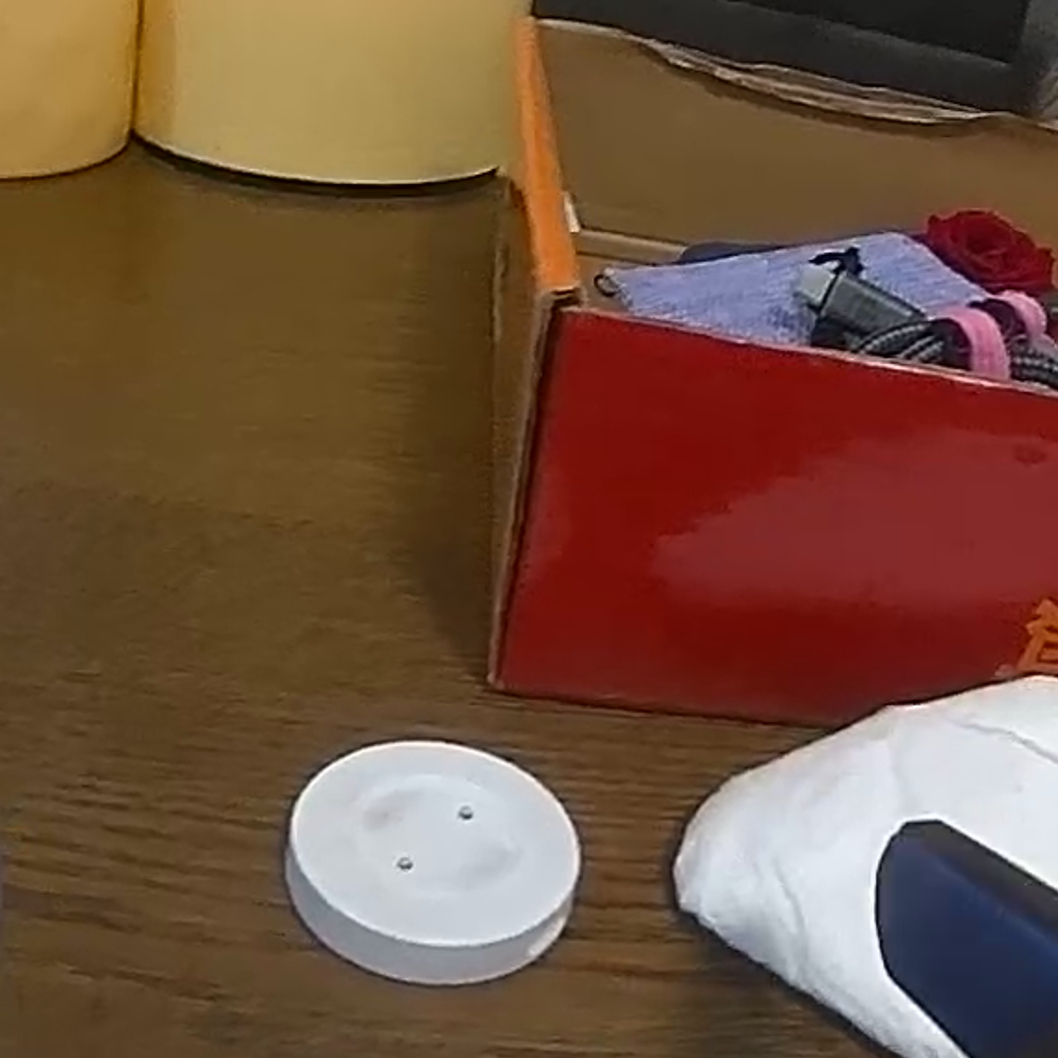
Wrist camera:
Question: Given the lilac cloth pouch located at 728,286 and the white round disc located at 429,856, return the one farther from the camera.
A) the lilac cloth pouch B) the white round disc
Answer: A

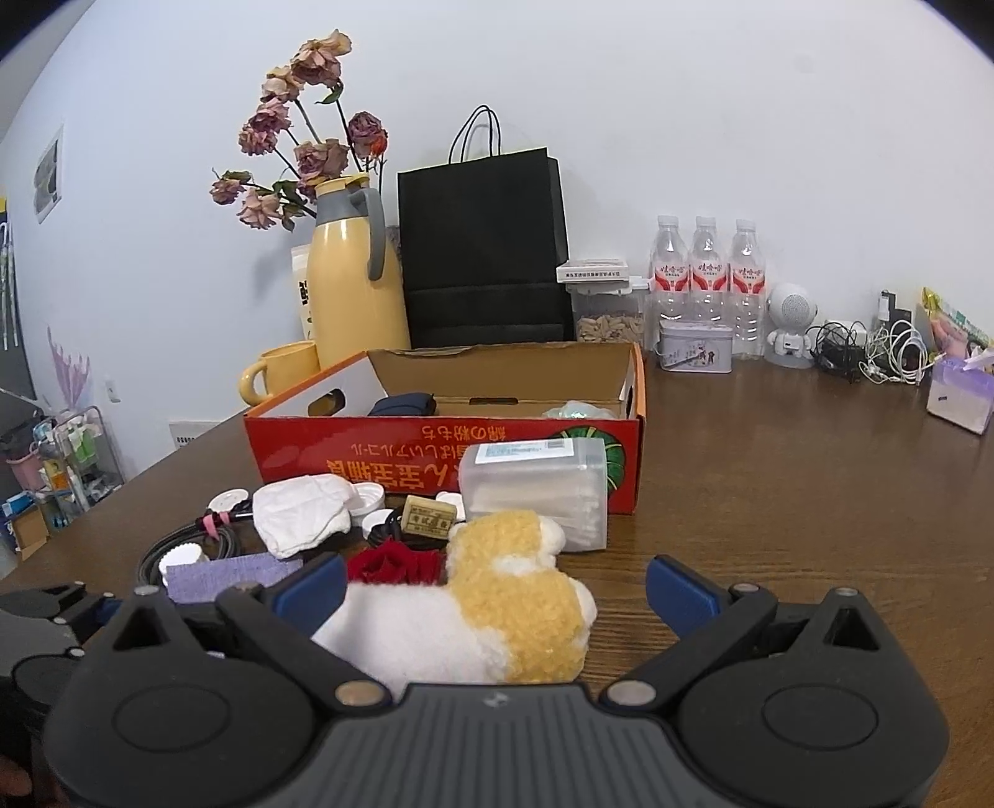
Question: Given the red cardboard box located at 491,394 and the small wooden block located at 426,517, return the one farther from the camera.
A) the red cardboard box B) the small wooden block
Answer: A

